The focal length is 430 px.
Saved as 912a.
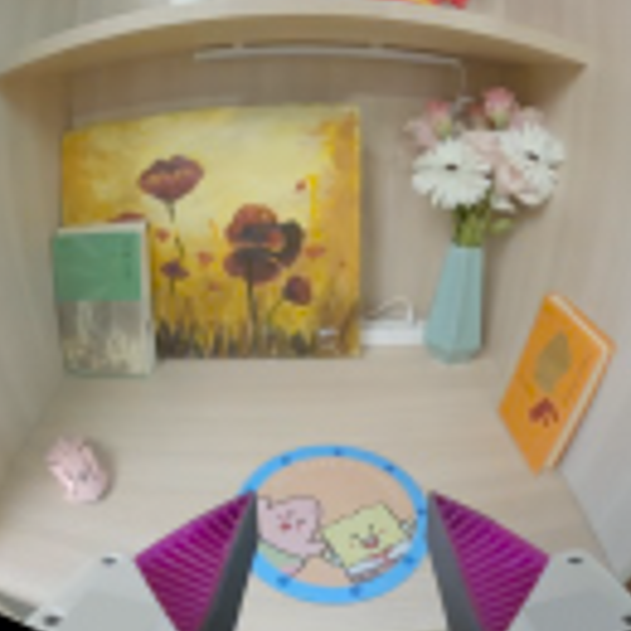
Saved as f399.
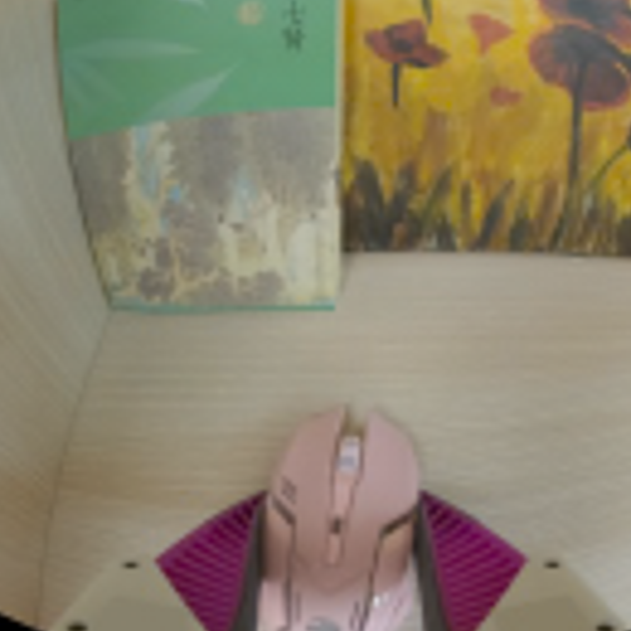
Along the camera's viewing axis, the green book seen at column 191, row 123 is 21.1 centimeters out.
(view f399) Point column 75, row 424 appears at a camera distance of 22.9 centimeters.
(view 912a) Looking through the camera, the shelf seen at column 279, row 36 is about 47.9 centimeters away.
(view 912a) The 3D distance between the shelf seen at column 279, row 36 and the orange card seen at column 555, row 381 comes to 56.5 centimeters.
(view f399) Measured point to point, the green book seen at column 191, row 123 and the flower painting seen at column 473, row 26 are 18.0 centimeters apart.
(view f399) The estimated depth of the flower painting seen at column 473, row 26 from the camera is 20.3 centimeters.
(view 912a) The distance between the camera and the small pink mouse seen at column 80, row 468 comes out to 42.3 centimeters.
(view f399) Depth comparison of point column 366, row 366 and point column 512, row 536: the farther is point column 366, row 366.
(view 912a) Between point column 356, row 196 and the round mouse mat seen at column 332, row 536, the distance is 46.1 centimeters.
